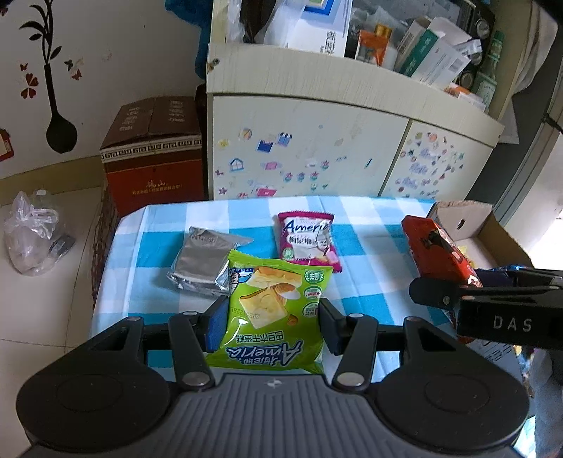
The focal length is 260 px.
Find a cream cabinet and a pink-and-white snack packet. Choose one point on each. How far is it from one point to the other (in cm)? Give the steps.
Cream cabinet: pixel (317, 141), depth ≈ 31.1 cm
Pink-and-white snack packet: pixel (305, 241), depth ≈ 29.8 cm
Offset in the image plane ≈ 12.8 cm
Depth offset = 31.1 − 29.8 = 1.3 cm
Total distance = √(offset in the image plane² + depth offset²) = √(12.8² + 1.3²) = 12.9 cm
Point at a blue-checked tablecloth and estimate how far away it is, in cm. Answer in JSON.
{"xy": [359, 243], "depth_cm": 32.4}
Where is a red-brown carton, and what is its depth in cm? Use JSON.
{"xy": [153, 155], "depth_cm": 44.6}
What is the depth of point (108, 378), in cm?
5.2
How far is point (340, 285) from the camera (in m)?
0.277
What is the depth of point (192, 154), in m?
0.474
